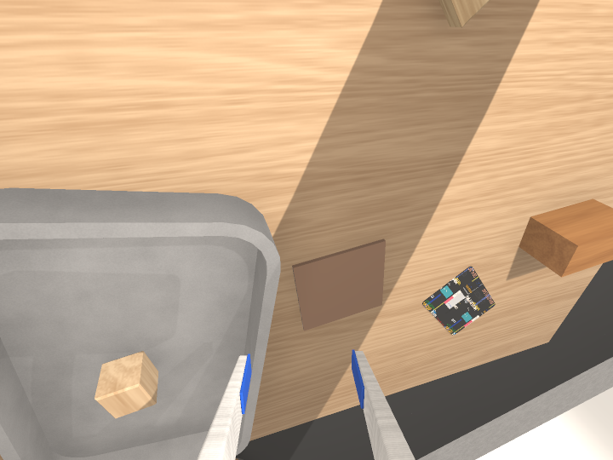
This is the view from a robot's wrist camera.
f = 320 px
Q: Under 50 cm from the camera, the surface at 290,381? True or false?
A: True.
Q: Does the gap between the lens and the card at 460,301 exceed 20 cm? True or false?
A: True.
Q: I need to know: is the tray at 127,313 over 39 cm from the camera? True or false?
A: False.
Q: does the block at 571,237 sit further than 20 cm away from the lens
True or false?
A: True.
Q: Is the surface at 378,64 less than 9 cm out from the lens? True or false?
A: False.
